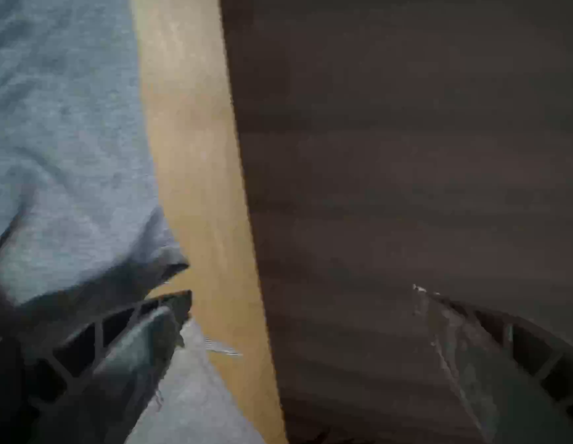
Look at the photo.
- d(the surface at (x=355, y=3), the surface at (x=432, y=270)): 64.8 cm
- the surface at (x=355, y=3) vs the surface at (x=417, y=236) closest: the surface at (x=355, y=3)
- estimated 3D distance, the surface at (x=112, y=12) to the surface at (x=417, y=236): 76.4 cm
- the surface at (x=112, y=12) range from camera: 12.3 cm
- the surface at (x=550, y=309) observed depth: 67.7 cm
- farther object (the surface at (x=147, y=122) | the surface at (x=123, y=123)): the surface at (x=147, y=122)
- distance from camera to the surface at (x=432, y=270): 77.8 cm
